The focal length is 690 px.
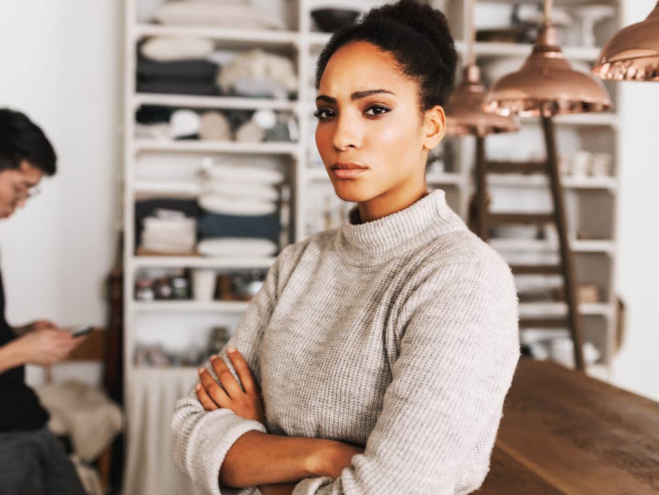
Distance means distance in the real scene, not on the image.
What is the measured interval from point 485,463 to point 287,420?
0.32 meters

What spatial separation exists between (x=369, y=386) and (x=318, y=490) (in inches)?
6.7

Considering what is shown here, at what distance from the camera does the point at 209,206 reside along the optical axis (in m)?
3.29

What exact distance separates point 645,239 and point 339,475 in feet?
11.7

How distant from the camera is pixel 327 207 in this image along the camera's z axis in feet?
12.0

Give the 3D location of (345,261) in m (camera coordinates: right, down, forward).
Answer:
(0.03, 0.03, 1.23)

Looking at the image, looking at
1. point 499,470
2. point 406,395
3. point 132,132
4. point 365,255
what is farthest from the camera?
point 132,132

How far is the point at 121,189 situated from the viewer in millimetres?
3539

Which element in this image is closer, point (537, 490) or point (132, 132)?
point (537, 490)

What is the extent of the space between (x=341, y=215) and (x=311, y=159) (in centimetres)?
32

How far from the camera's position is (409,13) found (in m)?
1.17

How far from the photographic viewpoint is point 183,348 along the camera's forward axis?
11.9 feet

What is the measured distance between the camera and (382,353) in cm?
105

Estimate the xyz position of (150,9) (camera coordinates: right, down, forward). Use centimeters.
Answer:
(-93, -123, 349)

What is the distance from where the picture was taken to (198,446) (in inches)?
45.6

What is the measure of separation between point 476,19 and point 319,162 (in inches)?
51.5

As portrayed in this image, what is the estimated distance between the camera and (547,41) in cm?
192

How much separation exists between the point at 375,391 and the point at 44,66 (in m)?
3.01

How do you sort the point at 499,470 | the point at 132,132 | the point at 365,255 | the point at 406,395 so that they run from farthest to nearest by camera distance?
the point at 132,132 > the point at 499,470 > the point at 365,255 > the point at 406,395

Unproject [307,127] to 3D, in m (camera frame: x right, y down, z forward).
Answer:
(-0.11, -0.58, 3.32)

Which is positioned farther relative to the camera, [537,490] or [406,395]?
[537,490]

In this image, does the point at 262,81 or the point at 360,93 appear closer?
the point at 360,93

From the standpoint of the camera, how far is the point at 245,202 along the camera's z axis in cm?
332
